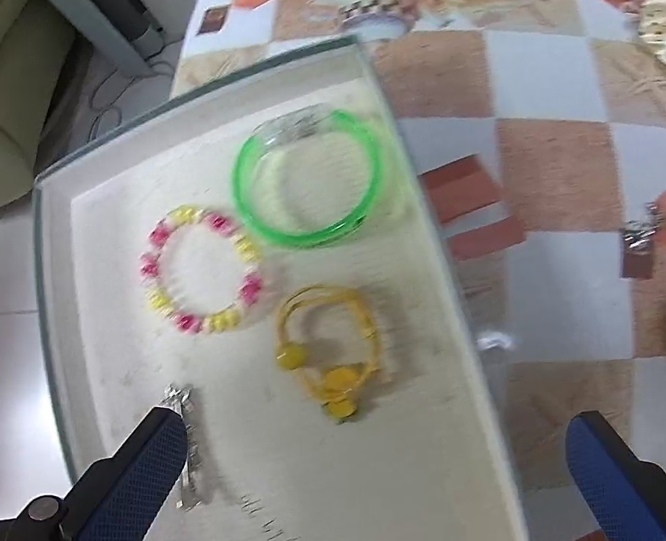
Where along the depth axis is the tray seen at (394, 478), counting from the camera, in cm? The depth is 19.7 centimetres.
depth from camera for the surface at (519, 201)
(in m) Depth: 0.215 metres.
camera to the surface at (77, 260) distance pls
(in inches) Approximately 10.2 inches.
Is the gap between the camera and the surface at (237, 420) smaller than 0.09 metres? no
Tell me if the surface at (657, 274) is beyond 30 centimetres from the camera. no
